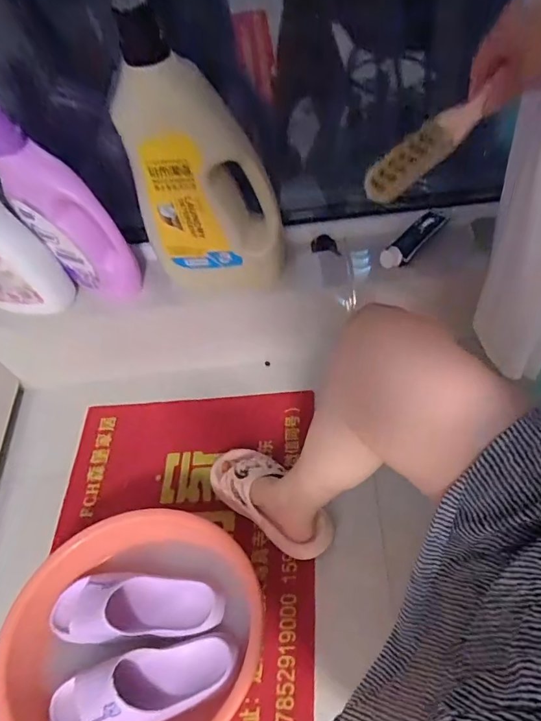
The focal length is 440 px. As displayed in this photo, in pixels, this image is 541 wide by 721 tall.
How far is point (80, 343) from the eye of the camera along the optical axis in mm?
1047

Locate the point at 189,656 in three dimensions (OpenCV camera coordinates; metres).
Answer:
(-0.121, 0.421, 0.573)

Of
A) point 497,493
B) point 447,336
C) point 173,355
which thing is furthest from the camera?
point 173,355

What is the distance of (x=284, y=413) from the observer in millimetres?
961

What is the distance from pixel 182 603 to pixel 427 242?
779mm

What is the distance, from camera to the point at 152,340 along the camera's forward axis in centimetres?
104.0

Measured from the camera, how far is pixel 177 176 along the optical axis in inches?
31.76

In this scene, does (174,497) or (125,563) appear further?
(174,497)

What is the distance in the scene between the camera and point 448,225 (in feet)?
3.066

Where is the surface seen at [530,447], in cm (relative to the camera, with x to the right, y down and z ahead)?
(24.2, 7.8, 37.0)

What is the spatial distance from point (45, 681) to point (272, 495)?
16.42 inches

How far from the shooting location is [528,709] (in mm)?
248

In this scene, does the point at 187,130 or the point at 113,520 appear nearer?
the point at 113,520

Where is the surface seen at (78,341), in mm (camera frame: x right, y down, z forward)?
(-380, -14, 1046)

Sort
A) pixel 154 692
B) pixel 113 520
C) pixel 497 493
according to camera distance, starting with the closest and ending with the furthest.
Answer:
1. pixel 497 493
2. pixel 154 692
3. pixel 113 520

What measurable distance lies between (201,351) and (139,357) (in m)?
0.133

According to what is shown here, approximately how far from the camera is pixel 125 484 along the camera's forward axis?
925mm

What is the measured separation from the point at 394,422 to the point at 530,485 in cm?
14.3

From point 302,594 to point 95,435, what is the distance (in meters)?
0.573

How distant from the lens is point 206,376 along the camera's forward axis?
107.5 cm

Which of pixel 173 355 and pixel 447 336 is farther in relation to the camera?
pixel 173 355

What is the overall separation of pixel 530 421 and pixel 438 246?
591 millimetres

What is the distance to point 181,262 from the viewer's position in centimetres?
92.7
